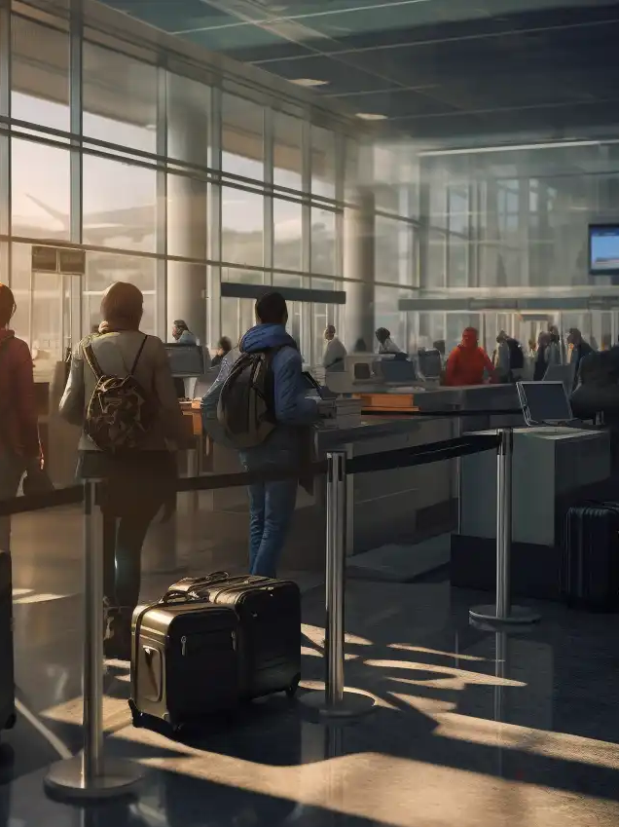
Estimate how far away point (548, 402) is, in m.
8.688
